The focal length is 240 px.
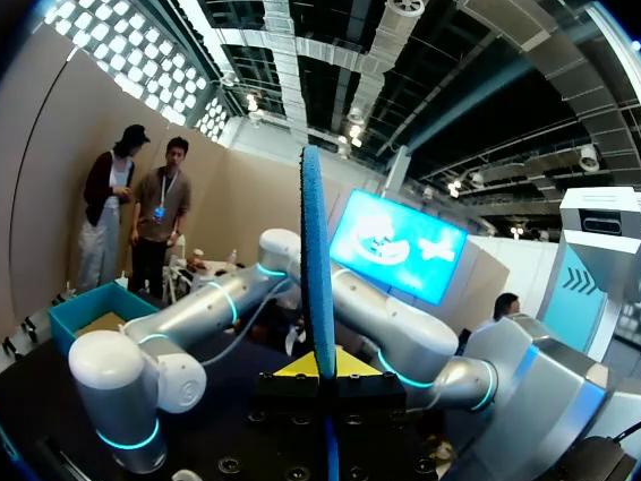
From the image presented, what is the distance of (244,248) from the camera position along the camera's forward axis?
2.497m

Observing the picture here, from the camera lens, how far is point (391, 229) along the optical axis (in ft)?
6.199

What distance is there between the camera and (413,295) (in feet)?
5.903

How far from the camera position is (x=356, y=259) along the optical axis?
6.566 ft

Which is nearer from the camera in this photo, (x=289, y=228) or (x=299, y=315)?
(x=299, y=315)

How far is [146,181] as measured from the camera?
168.5 centimetres

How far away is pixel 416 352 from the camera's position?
0.323 m

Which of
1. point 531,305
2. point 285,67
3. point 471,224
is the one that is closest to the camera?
point 531,305

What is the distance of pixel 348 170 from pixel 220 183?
522.0cm

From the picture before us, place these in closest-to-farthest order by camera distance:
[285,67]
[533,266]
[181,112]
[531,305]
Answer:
[531,305] < [533,266] < [285,67] < [181,112]

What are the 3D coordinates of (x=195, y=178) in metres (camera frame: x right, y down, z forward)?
(-1.410, -0.721, 2.382)

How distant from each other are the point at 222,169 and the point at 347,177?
510.2cm

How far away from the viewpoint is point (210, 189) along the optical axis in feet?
8.351

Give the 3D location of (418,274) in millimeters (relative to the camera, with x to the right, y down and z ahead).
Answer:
(782, 264, 1789)

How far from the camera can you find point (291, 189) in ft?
7.996

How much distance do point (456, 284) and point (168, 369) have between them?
97.76 inches

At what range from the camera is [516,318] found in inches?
15.68

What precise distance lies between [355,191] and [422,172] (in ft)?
17.127

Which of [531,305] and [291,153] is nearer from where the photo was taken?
[531,305]

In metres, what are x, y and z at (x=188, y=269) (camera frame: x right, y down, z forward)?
(-1.070, 0.220, 1.722)

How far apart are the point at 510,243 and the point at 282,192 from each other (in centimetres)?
311.2

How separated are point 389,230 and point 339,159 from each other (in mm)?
5760
